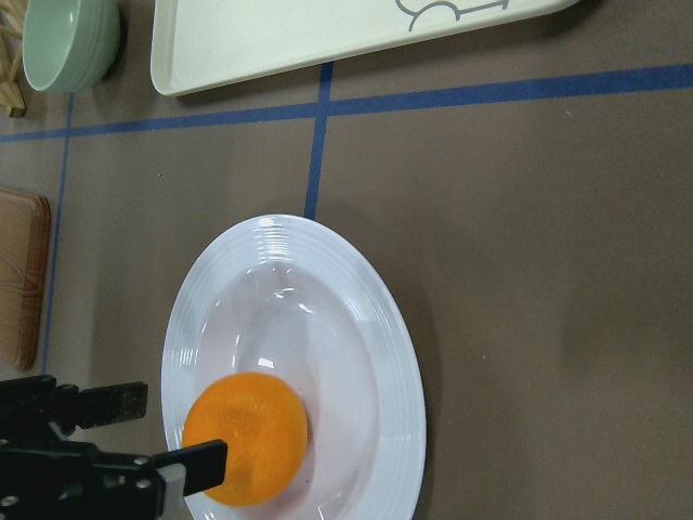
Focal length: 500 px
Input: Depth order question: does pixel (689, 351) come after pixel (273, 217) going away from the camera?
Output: no
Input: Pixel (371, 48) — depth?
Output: 29.9 cm
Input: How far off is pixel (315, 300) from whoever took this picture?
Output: 30.7 cm
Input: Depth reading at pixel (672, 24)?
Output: 21.2 cm
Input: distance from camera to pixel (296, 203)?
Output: 34.5 cm
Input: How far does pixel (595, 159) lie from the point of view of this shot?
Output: 22.8 cm
